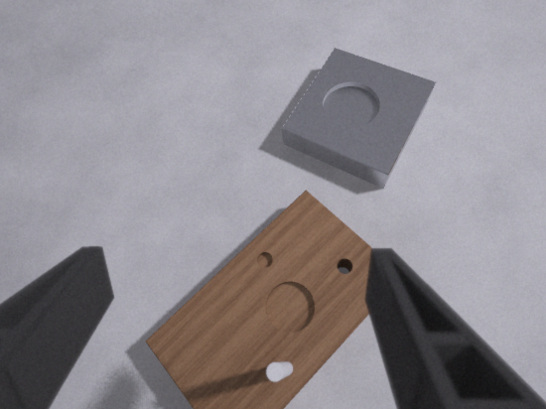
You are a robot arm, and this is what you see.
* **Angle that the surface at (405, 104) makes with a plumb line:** 90 deg
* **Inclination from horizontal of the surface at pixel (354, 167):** 90 deg
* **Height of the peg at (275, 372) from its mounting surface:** 5 cm
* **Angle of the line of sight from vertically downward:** 23 deg
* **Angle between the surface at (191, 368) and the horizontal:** 0 deg
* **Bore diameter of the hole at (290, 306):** 2 cm
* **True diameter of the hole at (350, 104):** 3 cm
